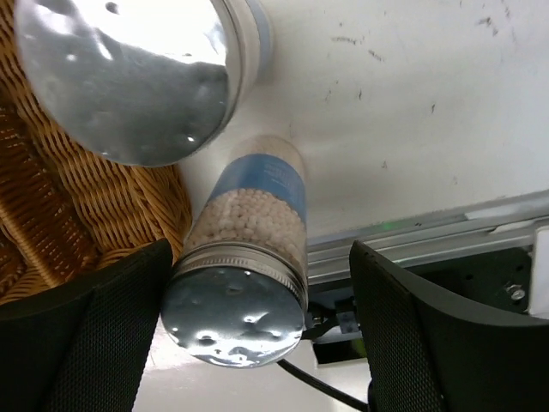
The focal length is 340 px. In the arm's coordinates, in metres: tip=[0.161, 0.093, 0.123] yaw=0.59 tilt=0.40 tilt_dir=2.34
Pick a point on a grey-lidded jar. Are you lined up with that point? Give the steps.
Grey-lidded jar: pixel (235, 304)
Going straight down, the gripper lands at: (260, 248)
Gap right in the picture ≈ -0.005 m
Gap up in the picture ≈ -0.002 m
Picture right, in the arm's axes = (cos(yaw), sin(yaw)) = (cos(0.59), sin(0.59)) = (0.831, 0.556)
Picture up, in the arm's axes = (-sin(yaw), cos(yaw)) = (-0.556, 0.831)
Move = gap right · picture right + gap up · picture up = -0.005 · (0.831, 0.556) + (-0.002) · (-0.556, 0.831) = (-0.003, -0.004) m
Goal = tip + move = (0.161, 0.093) + (-0.003, -0.004) = (0.158, 0.089) m
Distance to move = √((-0.003)² + (-0.004)²) = 0.005 m
Lined up (within 0.02 m)? 0.005 < 0.02, so yes
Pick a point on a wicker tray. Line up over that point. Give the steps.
Wicker tray: pixel (79, 210)
Going straight down, the gripper lands at: (260, 248)
Gap right in the picture ≈ -0.163 m
Gap up in the picture ≈ -0.045 m, ignoring height (the point only appears above the landing spot because of the viewpoint)
Picture right, in the arm's axes = (cos(yaw), sin(yaw)) = (cos(0.59), sin(0.59)) = (0.831, 0.556)
Picture up, in the arm's axes = (-sin(yaw), cos(yaw)) = (-0.556, 0.831)
Move = gap right · picture right + gap up · picture up = -0.163 · (0.831, 0.556) + (-0.045) · (-0.556, 0.831) = (-0.110, -0.128) m
Goal = tip + move = (0.161, 0.093) + (-0.110, -0.128) = (0.051, -0.035) m
Distance to move = √((-0.110)² + (-0.128)²) = 0.169 m
Lined up already (within 0.02 m)? 0.169 ≥ 0.02, so no
